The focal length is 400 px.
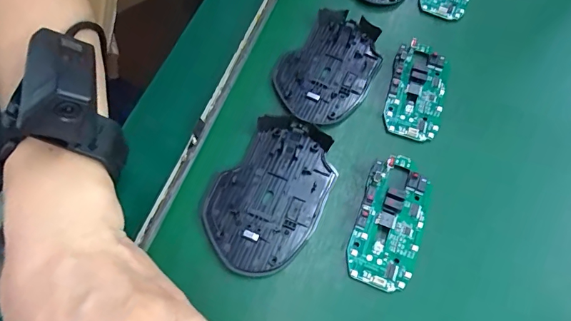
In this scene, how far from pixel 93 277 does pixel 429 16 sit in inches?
13.74

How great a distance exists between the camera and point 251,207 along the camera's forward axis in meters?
0.28

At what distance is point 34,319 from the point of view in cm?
17.8

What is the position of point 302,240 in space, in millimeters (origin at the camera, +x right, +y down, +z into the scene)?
(11, 55, 271)

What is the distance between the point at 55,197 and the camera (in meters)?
0.21

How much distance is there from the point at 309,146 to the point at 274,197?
0.05 metres

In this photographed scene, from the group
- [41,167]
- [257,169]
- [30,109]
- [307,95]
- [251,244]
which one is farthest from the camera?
[307,95]

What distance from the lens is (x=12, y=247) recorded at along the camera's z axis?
196mm

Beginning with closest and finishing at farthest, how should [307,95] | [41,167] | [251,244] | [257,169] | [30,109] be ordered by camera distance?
[30,109] < [41,167] < [251,244] < [257,169] < [307,95]

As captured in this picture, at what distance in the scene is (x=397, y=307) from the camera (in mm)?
464

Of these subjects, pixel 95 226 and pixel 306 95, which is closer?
pixel 95 226

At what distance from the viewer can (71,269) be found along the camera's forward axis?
19.2 centimetres

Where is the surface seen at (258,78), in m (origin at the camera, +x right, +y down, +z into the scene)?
(-0.023, -0.069, 0.332)

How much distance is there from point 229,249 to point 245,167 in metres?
0.06

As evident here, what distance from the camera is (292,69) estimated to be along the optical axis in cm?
33.2

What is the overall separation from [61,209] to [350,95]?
221 millimetres

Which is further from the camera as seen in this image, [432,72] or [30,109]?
[432,72]

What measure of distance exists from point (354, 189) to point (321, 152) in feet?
0.12

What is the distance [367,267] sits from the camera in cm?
26.3

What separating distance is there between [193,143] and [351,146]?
12.1 cm

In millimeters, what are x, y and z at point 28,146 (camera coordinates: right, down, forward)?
(-136, -7, 211)

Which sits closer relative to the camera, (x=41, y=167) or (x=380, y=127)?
(x=41, y=167)

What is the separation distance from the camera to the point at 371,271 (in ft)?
0.86
